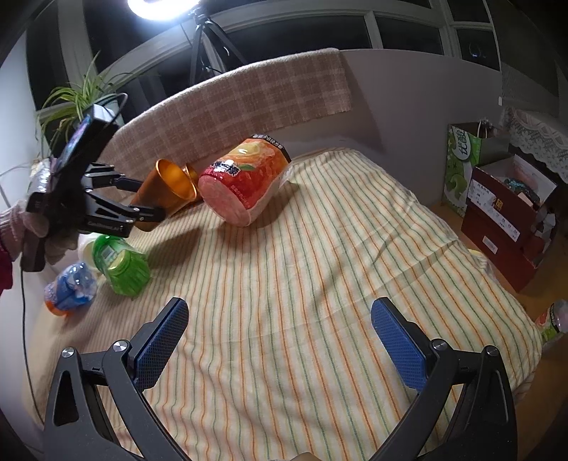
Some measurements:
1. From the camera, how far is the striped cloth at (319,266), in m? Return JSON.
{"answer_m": 0.183}
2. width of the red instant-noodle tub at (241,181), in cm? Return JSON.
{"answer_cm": 7.3}
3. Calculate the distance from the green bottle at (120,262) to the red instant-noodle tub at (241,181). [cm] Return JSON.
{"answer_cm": 17.0}
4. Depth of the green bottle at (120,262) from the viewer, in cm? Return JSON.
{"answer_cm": 20.3}
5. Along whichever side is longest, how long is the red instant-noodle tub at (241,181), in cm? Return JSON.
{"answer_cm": 11.7}
